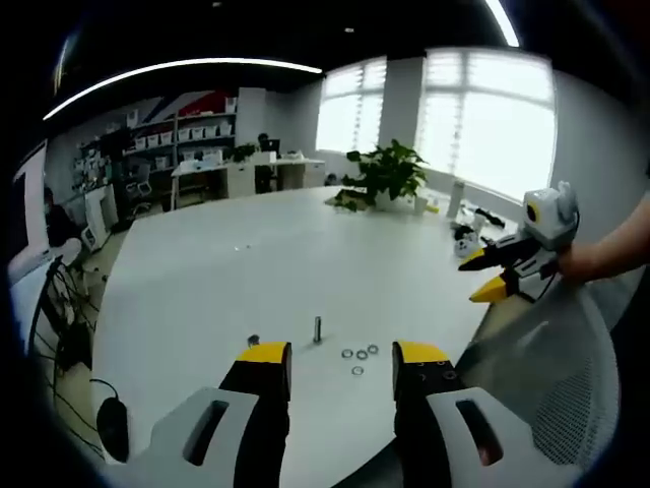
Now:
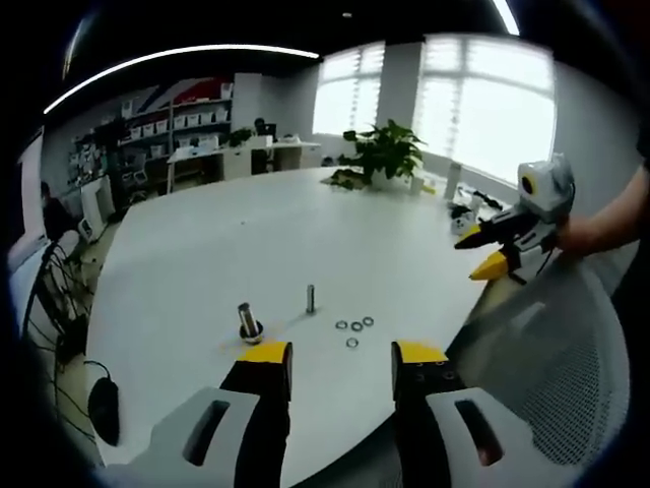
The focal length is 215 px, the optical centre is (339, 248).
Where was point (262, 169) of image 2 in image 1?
[266, 185]
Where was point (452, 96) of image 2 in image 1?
[454, 111]
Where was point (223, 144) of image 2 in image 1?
[227, 159]
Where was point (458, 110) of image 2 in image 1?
[460, 125]
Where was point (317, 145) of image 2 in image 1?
[321, 162]
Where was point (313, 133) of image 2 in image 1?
[316, 150]
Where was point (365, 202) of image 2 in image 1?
[368, 224]
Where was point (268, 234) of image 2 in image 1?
[273, 258]
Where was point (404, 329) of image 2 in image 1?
hidden
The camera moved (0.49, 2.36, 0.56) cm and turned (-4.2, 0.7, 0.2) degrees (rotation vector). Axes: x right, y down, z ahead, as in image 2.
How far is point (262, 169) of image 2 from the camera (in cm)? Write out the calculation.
Same point in image 1: (266, 185)
Lens distortion: too large to triangulate
Depth ≈ 348.3 cm
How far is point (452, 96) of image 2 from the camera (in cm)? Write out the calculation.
Same point in image 1: (454, 111)
Lens distortion: too large to triangulate
Depth ≈ 180.3 cm
